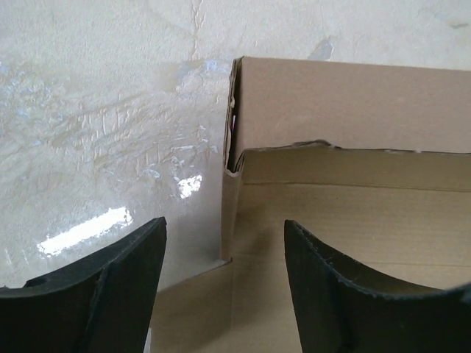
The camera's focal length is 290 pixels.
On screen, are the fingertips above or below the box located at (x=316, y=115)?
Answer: Below.
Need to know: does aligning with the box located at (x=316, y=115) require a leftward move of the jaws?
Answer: No.
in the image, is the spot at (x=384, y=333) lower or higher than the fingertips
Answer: Lower.
